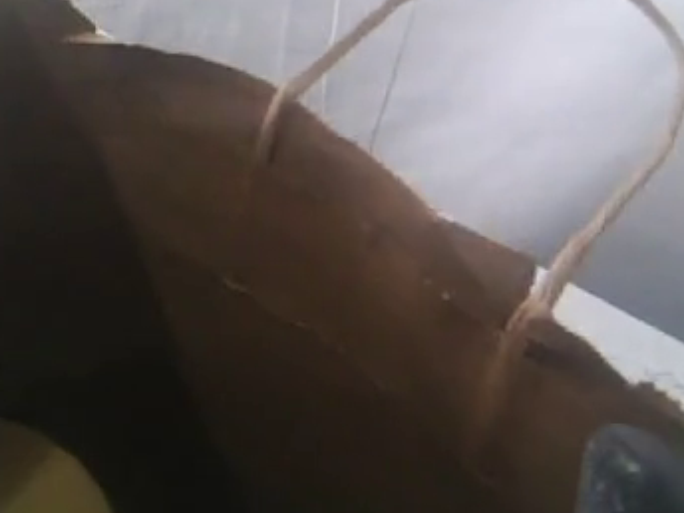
1. By what amount is the point at (x=454, y=197) deeper than the point at (x=573, y=44)? Tell me briefly.
The point at (x=454, y=197) is farther by 10.6 centimeters.
2. How far are the point at (x=148, y=30) and the point at (x=573, y=44) from each other? Tell me briefly.
Roughly 30.4 centimeters.
3. Which lies at a shorter distance from the camera: the point at (x=595, y=319) or the point at (x=372, y=72)? Tell me briefly.
The point at (x=595, y=319) is closest.
4. Estimate how far from the lens the point at (x=148, y=30) is. Tell me briefly.
Somewhere near 67.9 centimeters.
